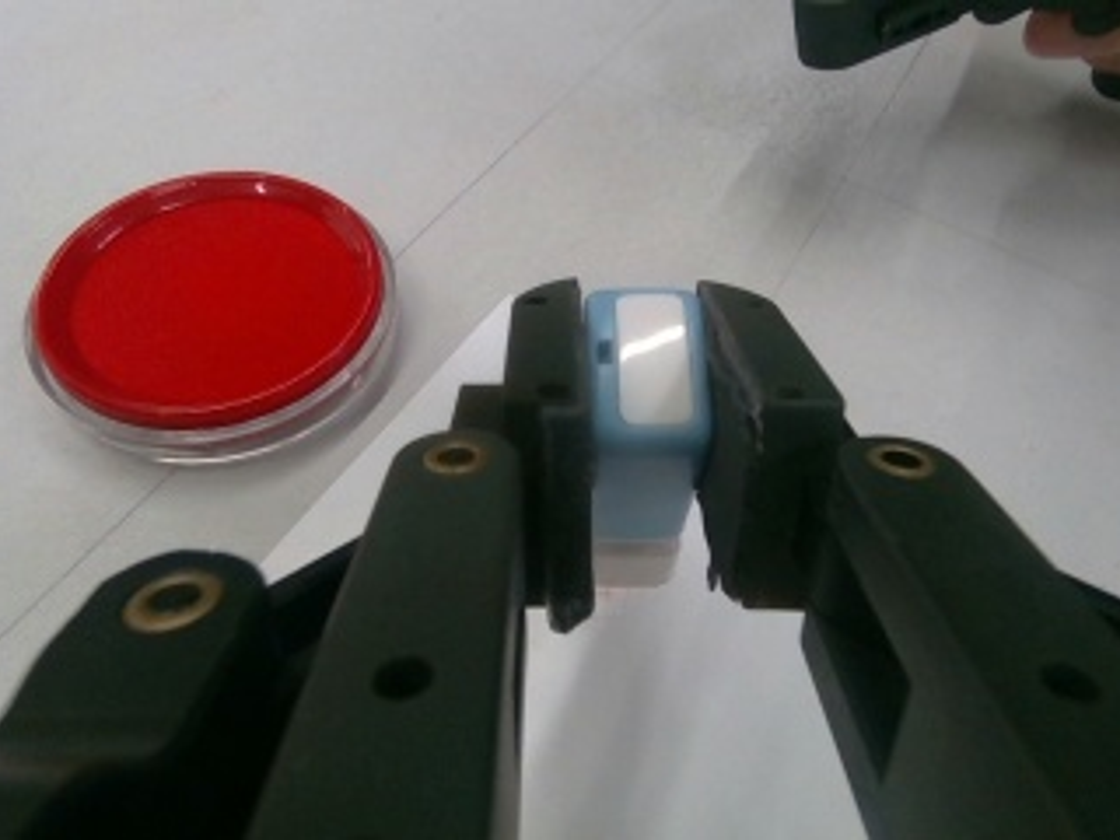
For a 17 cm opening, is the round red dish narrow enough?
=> yes
